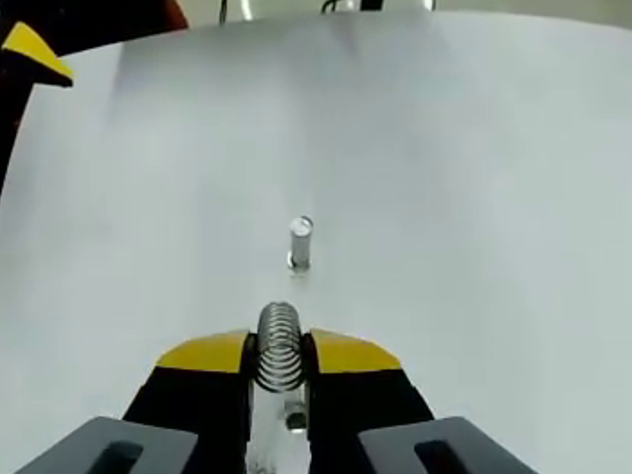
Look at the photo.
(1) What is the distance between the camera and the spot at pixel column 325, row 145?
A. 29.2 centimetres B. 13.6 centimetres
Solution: A
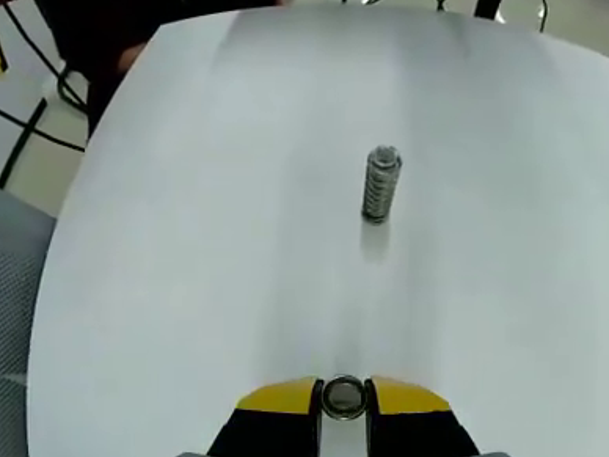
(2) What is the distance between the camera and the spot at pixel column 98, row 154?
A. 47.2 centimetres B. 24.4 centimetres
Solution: B
